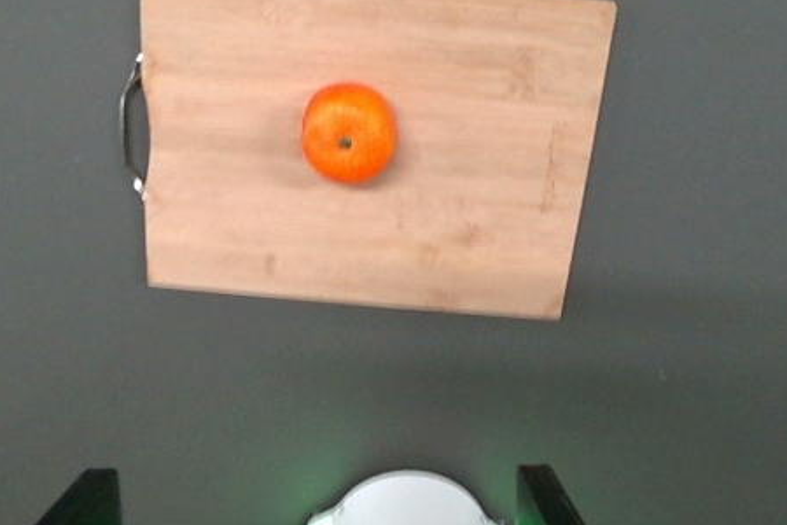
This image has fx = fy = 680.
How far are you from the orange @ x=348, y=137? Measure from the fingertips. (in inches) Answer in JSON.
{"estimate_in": 12.2}

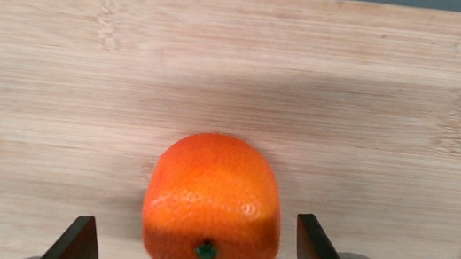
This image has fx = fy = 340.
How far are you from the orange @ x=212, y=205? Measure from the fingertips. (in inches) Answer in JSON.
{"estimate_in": 1.3}

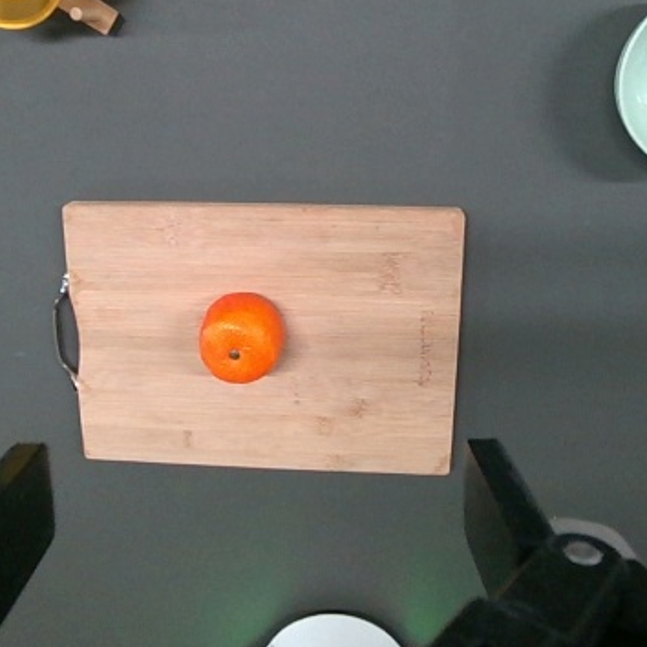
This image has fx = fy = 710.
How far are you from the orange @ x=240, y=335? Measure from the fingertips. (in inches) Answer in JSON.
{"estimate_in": 15.1}

